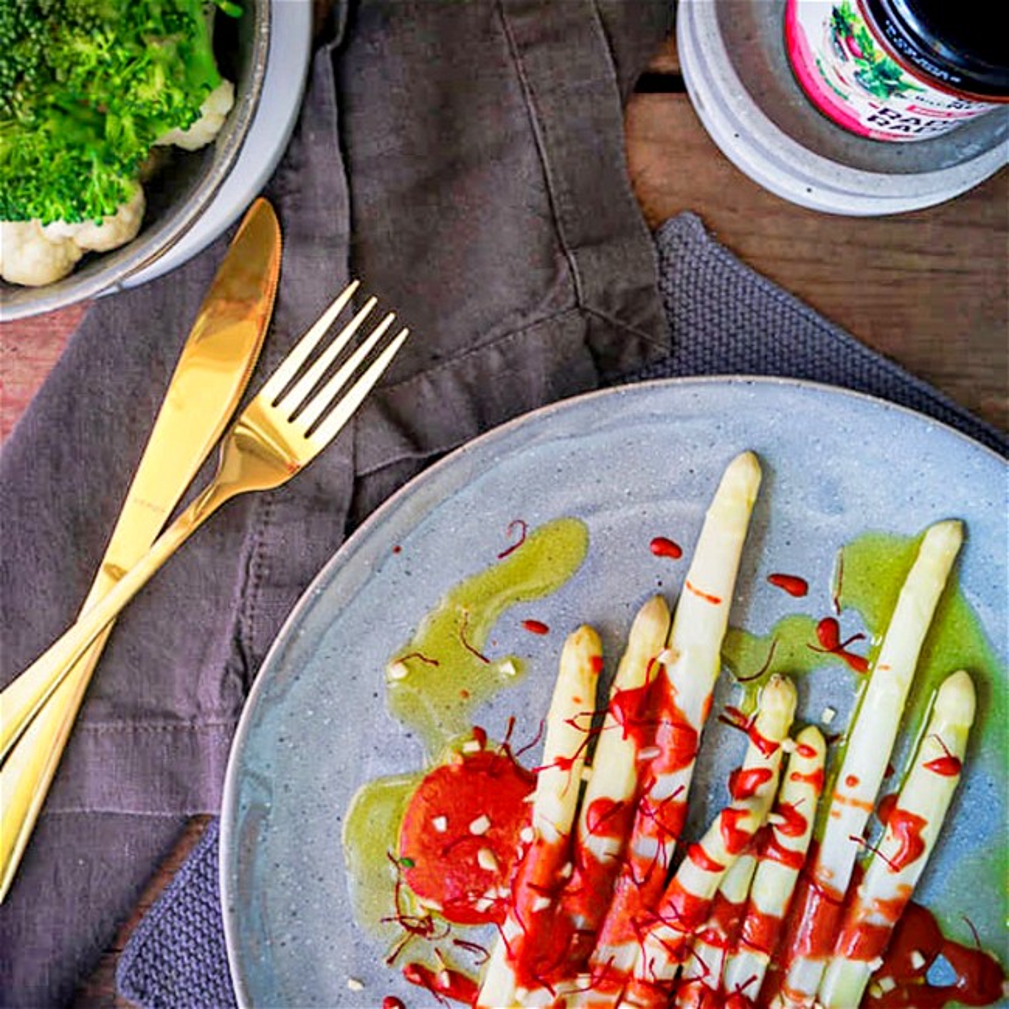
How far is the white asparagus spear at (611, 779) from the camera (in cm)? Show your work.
Edges: (663, 597), (571, 960)
True span ≈ 11.3 cm
Span in the image = √((663 − 571)² + (960 − 597)²) = 374 px
Focal length ≈ 1990 px
Distance from the camera = focal length × true span / span in the image = 1990 × 11.3 / 374 = 60.1 cm
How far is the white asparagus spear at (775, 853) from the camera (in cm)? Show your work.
Edges: (818, 729), (737, 1008)
True span ≈ 8.8 cm
Span in the image = √((818 − 737)² + (1008 − 729)²) = 291 px
Distance from the camera = focal length × true span / span in the image = 1990 × 8.8 / 291 = 60.2 cm
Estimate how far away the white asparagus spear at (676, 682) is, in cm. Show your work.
Edges: (742, 454), (616, 972)
True span ≈ 16.0 cm
Span in the image = √((742 − 616)² + (972 − 454)²) = 533 px
Distance from the camera = focal length × true span / span in the image = 1990 × 16.0 / 533 = 59.7 cm
